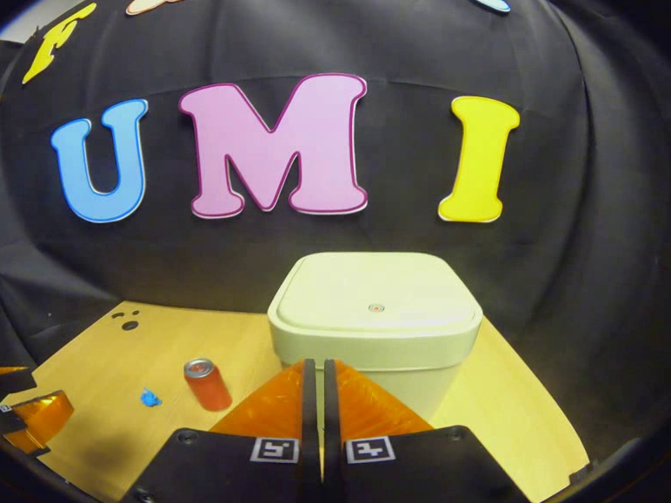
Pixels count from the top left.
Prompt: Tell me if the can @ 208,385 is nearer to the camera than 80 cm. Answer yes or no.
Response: Yes

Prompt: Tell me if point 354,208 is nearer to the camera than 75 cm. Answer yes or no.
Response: Yes

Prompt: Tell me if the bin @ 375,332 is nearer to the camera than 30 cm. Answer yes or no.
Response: Yes

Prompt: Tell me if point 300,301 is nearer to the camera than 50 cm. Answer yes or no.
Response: Yes

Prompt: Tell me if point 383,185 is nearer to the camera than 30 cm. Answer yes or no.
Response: No

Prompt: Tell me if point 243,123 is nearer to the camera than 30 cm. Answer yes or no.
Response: No

